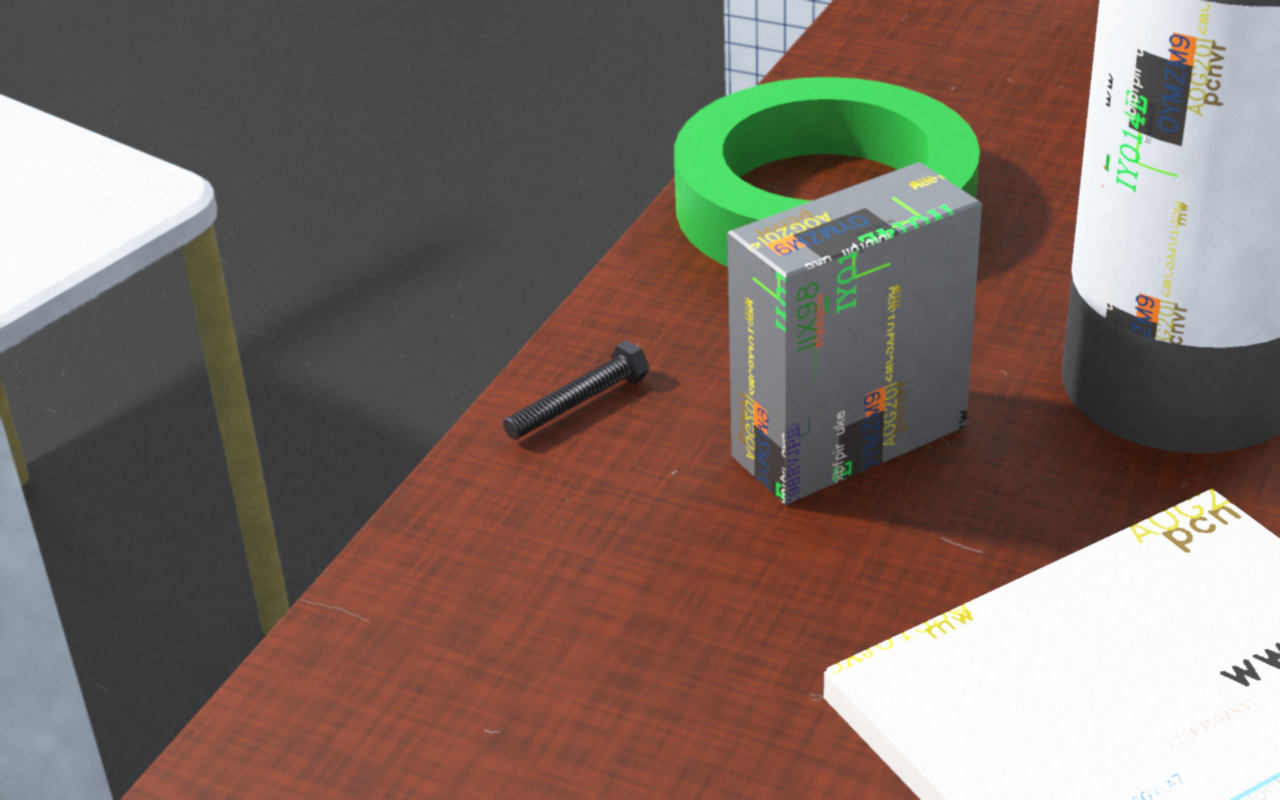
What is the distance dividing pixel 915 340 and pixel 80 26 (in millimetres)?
2497

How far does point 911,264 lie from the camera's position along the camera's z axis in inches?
22.68

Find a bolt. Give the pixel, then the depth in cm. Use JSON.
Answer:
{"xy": [580, 390], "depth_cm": 63.9}

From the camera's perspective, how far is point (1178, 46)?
0.540m

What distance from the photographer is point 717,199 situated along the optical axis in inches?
27.61

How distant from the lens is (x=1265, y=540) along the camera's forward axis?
1.848ft

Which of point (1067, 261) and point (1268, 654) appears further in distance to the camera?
point (1067, 261)

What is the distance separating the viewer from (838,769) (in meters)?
0.514

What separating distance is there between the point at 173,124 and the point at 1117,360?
7.136ft

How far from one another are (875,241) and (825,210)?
22mm

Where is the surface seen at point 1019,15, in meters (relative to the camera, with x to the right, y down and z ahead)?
(0.165, -0.167, 0.862)

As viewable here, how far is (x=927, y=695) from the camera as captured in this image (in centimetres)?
52.0

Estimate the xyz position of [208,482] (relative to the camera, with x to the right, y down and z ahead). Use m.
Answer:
(-0.435, 0.083, 1.998)

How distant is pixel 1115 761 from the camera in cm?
49.8

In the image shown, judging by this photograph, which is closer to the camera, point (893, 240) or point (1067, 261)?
point (893, 240)

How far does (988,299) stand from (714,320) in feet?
0.313

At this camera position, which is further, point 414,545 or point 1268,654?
point 414,545

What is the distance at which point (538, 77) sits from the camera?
2679 mm
